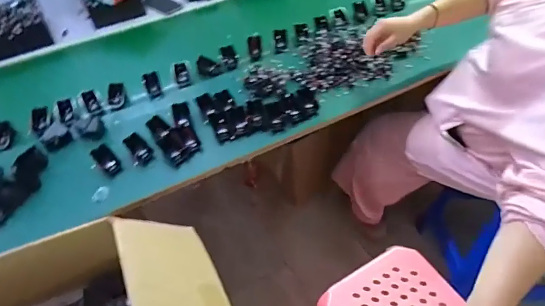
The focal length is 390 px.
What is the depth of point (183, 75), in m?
1.054
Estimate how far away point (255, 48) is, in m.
1.132
